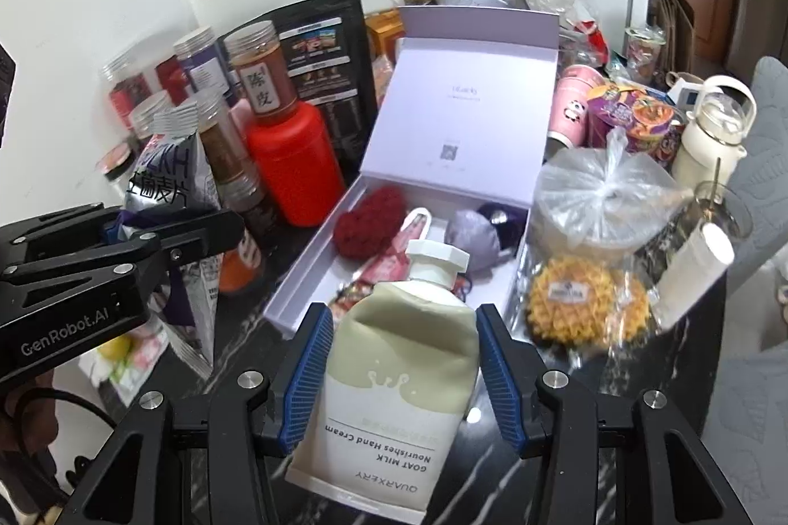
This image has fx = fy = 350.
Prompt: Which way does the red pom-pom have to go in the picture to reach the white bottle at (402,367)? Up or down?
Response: down

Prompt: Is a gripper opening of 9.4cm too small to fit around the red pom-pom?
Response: Nope

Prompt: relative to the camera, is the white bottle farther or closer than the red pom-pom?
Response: closer

